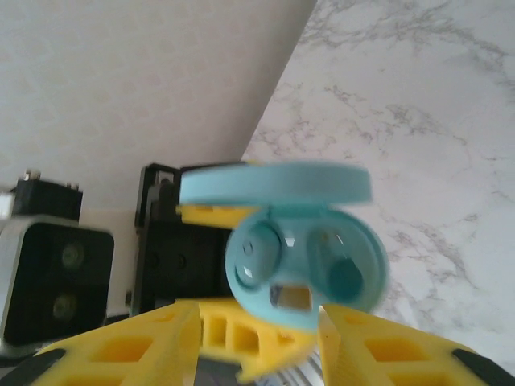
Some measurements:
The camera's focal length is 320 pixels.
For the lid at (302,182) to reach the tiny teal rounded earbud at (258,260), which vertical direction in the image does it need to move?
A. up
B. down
B

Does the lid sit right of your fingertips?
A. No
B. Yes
B

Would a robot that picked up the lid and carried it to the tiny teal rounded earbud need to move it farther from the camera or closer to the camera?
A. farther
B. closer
A

